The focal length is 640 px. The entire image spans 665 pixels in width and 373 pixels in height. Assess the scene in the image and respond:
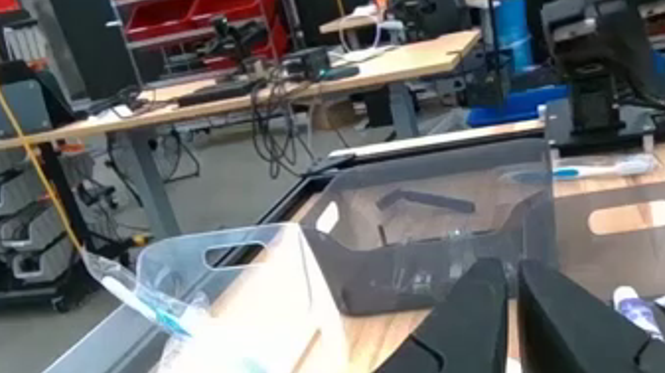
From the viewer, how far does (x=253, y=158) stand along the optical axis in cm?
444.7

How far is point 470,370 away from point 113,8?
225.37 inches

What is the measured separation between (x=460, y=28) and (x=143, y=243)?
191.4 cm

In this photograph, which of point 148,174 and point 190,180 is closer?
point 148,174

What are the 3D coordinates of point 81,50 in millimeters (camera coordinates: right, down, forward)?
(-1967, -1097, 5570)

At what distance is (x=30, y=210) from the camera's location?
9.549ft

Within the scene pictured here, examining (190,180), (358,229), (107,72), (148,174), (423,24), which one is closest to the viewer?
(358,229)

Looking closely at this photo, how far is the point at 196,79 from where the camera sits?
2.829 metres

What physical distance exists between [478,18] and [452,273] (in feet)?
10.738

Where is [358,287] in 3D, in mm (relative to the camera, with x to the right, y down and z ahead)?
(22, 78, 500)

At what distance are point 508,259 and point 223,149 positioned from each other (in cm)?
464.1

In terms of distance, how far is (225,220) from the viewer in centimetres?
343.1

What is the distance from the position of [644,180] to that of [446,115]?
264.7 centimetres

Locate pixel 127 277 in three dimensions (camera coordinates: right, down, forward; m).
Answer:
(-0.152, 0.069, 0.525)

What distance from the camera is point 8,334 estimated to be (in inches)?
114.30

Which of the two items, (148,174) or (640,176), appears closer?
(640,176)

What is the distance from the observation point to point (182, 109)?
2.293 meters

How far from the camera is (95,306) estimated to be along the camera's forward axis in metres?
2.929

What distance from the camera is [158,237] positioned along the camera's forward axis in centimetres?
306.8

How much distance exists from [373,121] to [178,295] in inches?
126.11

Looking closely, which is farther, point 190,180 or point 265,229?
point 190,180

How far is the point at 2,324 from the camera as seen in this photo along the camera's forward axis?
3016 mm

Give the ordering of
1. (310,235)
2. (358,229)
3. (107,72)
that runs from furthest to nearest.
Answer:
(107,72), (358,229), (310,235)
